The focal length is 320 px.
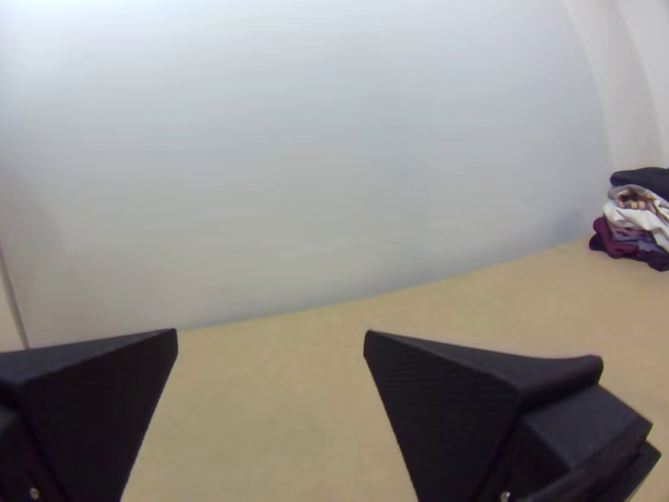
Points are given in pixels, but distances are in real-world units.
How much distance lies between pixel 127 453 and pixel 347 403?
246mm

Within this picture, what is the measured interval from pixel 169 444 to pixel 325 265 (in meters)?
0.42

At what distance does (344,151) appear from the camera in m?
0.57

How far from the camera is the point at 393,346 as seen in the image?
9.6 cm

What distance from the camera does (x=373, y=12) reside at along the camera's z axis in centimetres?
53.1

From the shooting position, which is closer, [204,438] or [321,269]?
[204,438]

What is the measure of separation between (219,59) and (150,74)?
0.13 metres

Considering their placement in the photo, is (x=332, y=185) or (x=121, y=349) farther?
(x=332, y=185)

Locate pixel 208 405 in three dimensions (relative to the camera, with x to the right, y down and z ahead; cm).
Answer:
(-12.3, 16.0, 28.3)

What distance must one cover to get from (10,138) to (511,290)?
102.6 cm

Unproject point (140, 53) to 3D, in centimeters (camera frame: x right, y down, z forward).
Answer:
(-34.4, -38.6, 44.2)

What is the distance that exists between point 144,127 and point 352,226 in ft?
1.40

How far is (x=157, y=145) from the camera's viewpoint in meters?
0.49

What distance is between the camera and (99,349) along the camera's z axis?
2.23 inches

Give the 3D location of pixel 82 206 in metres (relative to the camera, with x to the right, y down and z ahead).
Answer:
(-0.471, -0.089, 0.466)

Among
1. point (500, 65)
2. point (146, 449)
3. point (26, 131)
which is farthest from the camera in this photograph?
point (500, 65)

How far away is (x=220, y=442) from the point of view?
9.09 inches

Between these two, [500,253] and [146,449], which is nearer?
[146,449]

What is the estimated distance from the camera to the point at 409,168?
0.60m

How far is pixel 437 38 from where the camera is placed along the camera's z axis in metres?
0.57

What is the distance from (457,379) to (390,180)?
1.837ft

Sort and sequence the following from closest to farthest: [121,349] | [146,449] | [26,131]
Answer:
[121,349] < [146,449] < [26,131]

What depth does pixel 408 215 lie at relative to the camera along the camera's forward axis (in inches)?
24.31
